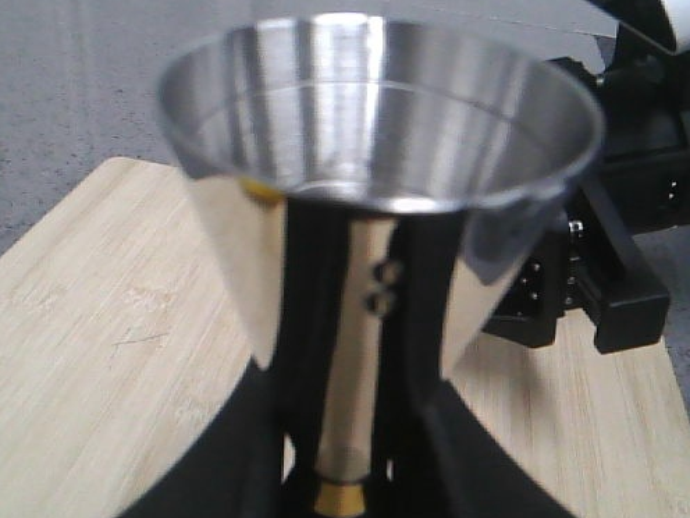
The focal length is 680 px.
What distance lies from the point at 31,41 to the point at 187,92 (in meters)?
0.508

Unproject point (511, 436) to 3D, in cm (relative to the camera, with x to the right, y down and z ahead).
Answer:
(5.7, 6.1, 24.3)

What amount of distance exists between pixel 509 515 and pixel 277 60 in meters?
0.076

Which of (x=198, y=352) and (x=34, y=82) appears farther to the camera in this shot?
(x=34, y=82)

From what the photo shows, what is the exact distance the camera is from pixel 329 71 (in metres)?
0.116

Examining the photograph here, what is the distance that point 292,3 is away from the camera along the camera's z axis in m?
0.692

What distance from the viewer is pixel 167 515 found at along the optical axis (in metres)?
0.066

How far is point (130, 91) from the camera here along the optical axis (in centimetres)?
47.6

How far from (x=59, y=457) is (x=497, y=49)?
18.1cm

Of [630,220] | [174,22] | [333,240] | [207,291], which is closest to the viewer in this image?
[333,240]

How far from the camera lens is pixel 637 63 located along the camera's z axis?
0.253m

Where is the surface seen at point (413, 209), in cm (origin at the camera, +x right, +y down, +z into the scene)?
(0.6, -0.5, 6.4)

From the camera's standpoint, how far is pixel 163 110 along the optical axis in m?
0.087

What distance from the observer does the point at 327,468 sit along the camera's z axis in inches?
3.22

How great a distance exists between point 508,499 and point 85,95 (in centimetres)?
45.6

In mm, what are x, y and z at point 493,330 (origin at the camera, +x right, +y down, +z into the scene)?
(49, 23, 229)

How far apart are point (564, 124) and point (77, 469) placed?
181 millimetres

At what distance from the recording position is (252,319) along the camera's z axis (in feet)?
0.277

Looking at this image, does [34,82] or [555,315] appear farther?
[34,82]

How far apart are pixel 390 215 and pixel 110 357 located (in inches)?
8.34

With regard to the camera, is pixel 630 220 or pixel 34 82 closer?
pixel 630 220

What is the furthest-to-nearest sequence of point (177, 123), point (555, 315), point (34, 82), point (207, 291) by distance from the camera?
point (34, 82)
point (207, 291)
point (555, 315)
point (177, 123)

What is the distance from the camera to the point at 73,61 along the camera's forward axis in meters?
0.505
